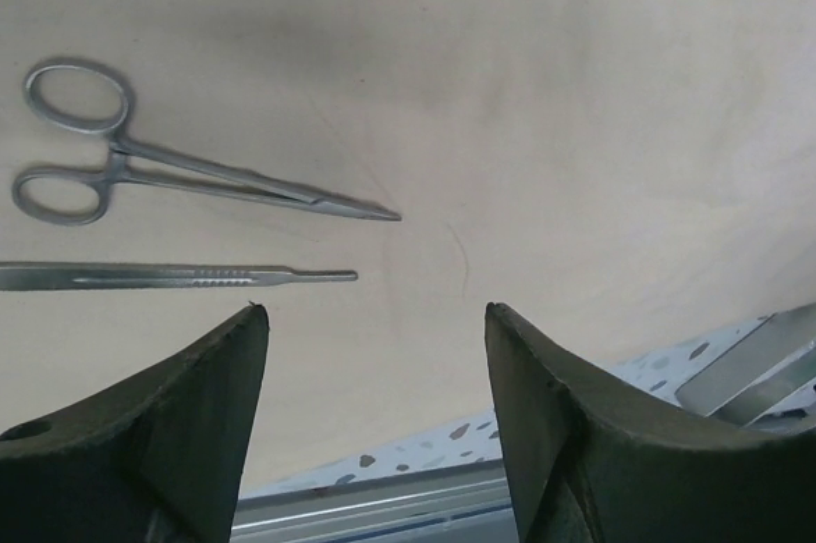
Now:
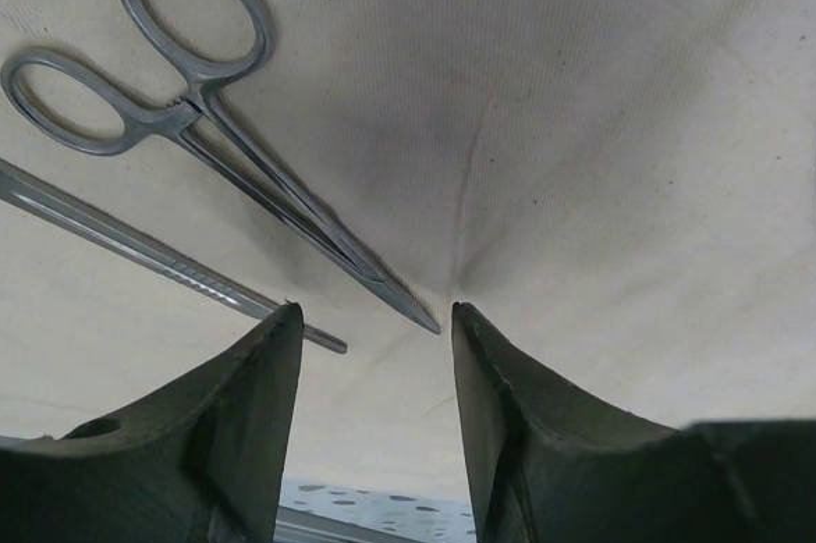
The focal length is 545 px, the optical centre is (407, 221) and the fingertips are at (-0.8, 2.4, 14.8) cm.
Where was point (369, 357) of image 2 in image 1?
[379, 271]
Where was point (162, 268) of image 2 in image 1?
[189, 282]
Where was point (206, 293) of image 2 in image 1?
[230, 284]
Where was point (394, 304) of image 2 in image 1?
[354, 214]
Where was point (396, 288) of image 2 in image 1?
[343, 203]
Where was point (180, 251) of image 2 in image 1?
[193, 263]
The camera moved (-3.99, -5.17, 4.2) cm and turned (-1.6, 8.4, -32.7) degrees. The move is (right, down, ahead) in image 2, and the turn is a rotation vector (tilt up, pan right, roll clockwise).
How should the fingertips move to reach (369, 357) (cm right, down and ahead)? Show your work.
Match in image 1: (379, 271)
Lens distortion: small
With the camera's turn undone = (379, 271) rotated by (1.6, -8.4, 32.7) degrees = (283, 211)
Disparity in y = 211 - 357 = -146 px
Pixels from centre = 211 - 221 = -10 px
Depth = (focal length * move down - pixels from centre * move ahead) / disparity = (545 * (-5.17) - (-10) * 4.2) / (-146) = (-2817.65 - (-42)) / (-146) = -2775.65 / (-146) = 19.0 cm
Right of the camera = (x - centre x) * depth / focal length = (369 - 407) * 19.0 / 545 = -1.3 cm
Down from the camera = (y - centre y) * depth / focal length = (357 - 221) * 19.0 / 545 = 4.7 cm
From the fingertips = (right, down, depth) - fingertips = (-1.3, 4.7, 19.0) - (-0.8, 2.4, 14.8) = (-0.5, 2.3, 4.2) cm
Between the fingers? no
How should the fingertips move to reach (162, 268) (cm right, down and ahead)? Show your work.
Match in image 1: (189, 282)
Lens distortion: small
With the camera's turn undone = (189, 282) rotated by (1.6, -8.4, 32.7) degrees = (100, 111)
Disparity in y = 111 - 268 = -157 px
Pixels from centre = 111 - 221 = -110 px
Depth = (focal length * move down - pixels from centre * move ahead) / disparity = (545 * (-5.17) - (-110) * 4.2) / (-157) = (-2817.65 - (-462)) / (-157) = -2355.65 / (-157) = 15.0 cm
Right of the camera = (x - centre x) * depth / focal length = (162 - 407) * 15.0 / 545 = -6.7 cm
Down from the camera = (y - centre y) * depth / focal length = (268 - 221) * 15.0 / 545 = 1.3 cm
From the fingertips = (right, down, depth) - fingertips = (-6.7, 1.3, 15.0) - (-0.8, 2.4, 14.8) = (-5.9, -1.1, 0.2) cm
Between the fingers? no
